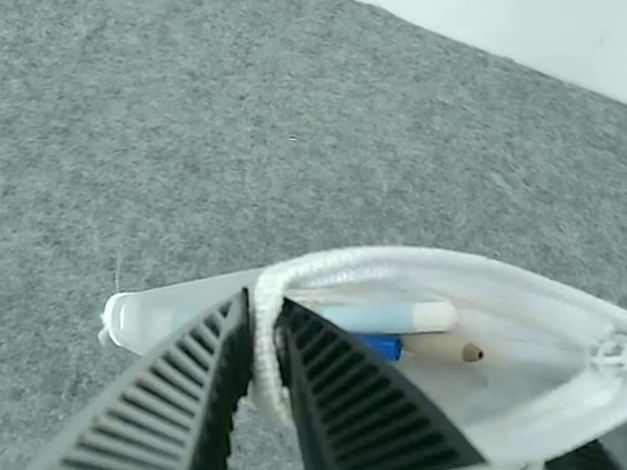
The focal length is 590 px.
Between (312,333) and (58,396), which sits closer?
(312,333)

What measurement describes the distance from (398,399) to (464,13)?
1.288 ft

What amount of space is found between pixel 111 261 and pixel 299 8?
21.7cm

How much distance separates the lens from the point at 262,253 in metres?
0.330

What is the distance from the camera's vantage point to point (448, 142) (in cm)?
37.8

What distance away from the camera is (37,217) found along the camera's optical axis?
1.063 ft

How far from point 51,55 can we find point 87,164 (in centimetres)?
8.3

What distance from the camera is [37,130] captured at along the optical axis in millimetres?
347

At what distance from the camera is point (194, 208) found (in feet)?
1.106

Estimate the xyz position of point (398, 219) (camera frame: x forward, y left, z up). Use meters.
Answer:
(0.349, -0.050, 0.009)

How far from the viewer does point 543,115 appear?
0.396 metres

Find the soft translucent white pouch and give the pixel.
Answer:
(516, 375)

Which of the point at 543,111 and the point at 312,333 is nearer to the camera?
the point at 312,333

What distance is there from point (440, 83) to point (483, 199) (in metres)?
0.090

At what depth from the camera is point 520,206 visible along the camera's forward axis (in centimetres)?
36.2

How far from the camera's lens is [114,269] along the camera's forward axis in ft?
1.038

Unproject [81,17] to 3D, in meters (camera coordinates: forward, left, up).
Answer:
(0.386, 0.149, 0.140)

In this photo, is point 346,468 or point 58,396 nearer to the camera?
point 346,468
